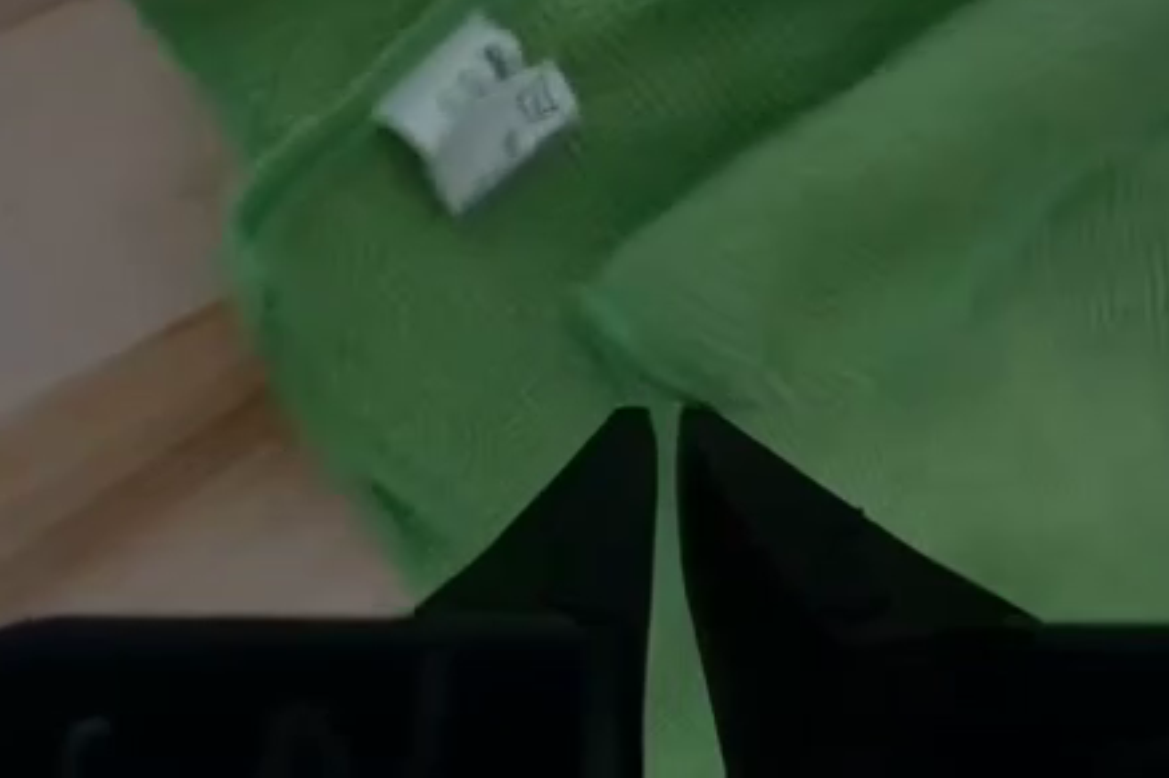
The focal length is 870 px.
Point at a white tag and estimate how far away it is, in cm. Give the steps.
Location: (474, 60)
Edges: (402, 134), (506, 30)
Apparent span = sqrt((506 - 402)**2 + (134 - 30)**2) = 147 px
True span ~ 2.1 cm
Depth = focal length * true span / apparent span = 870 * 2.1 / 147 = 12.4 cm
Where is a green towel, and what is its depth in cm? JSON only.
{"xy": [940, 38], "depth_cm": 14.1}
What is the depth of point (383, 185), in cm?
12.6
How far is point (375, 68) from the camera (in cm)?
12.2
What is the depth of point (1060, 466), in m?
0.172
